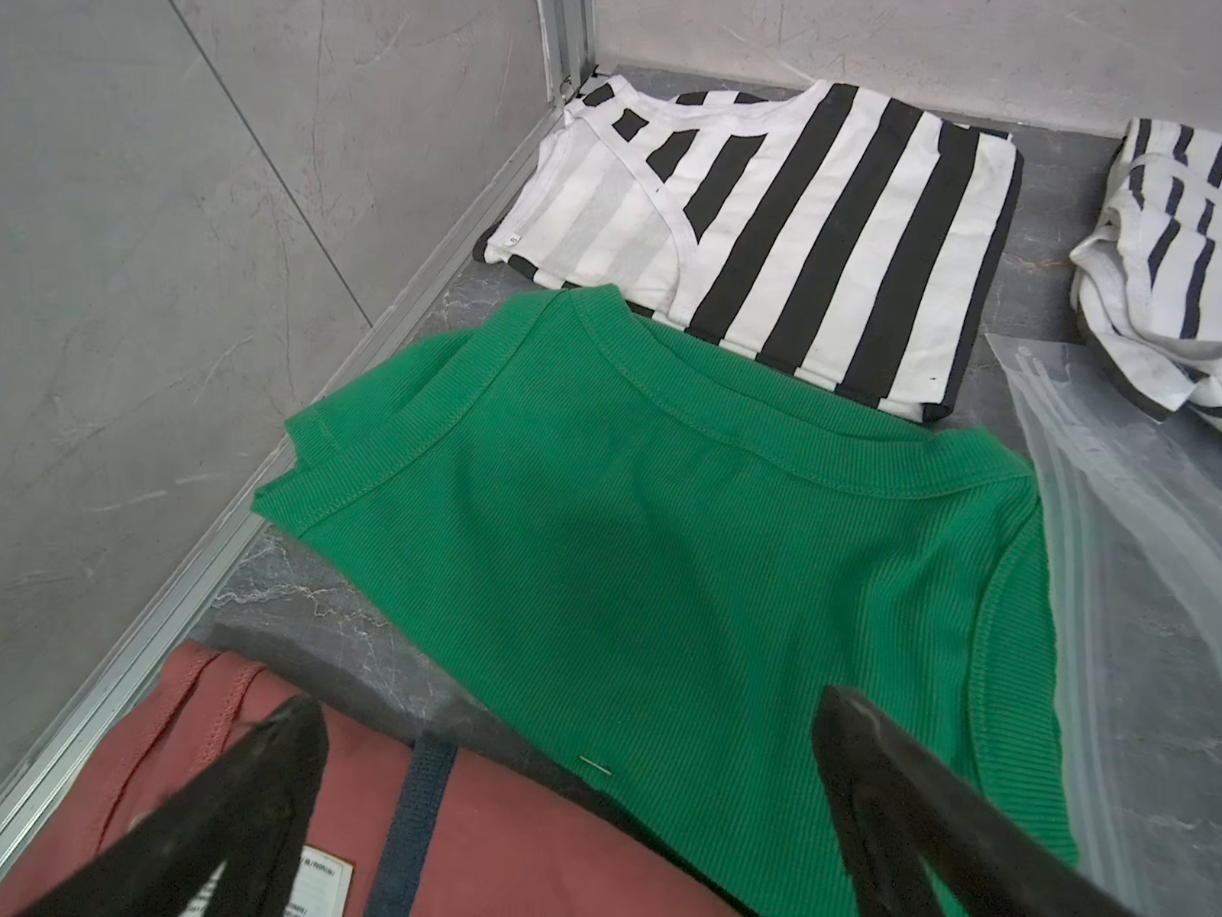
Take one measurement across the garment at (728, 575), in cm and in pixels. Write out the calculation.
Actual span ≈ 18.6 cm
Edges: (576, 773), (860, 406)
Apparent span = √((860 - 576)² + (773 - 406)²) = 464 px
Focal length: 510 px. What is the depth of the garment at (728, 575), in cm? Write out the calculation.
Distance from the camera = focal length · actual span / apparent span = 510 · 18.6 / 464 = 20.4 cm
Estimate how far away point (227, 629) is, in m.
0.228
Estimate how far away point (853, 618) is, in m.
0.186
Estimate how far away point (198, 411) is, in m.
0.277
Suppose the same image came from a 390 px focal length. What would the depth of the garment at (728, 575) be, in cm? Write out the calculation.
Distance from the camera = focal length · actual span / apparent span = 390 · 18.6 / 464 = 15.6 cm
